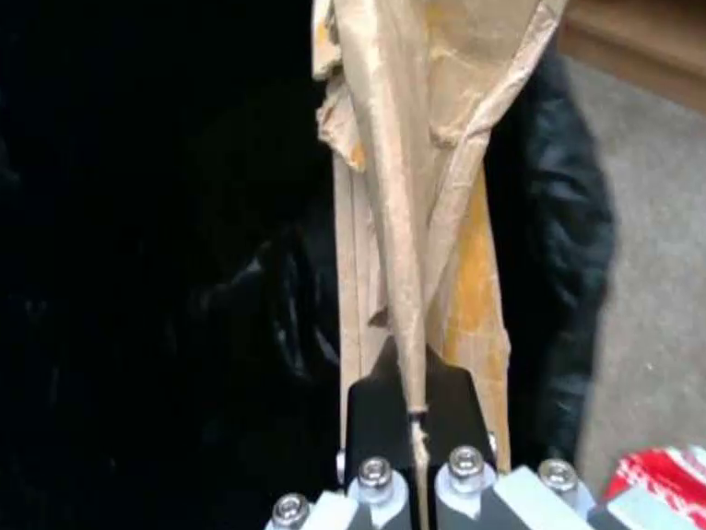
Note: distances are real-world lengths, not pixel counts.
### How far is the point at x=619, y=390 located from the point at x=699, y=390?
Just about 9.4 cm.

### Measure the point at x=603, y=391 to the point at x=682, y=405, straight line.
Around 9.0 cm.

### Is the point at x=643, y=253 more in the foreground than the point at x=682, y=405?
no

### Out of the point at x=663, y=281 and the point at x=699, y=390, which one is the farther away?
Looks like the point at x=663, y=281.

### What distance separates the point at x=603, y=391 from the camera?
It's about 53.0 cm away.

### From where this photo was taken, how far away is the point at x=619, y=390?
Approximately 53.0 cm.

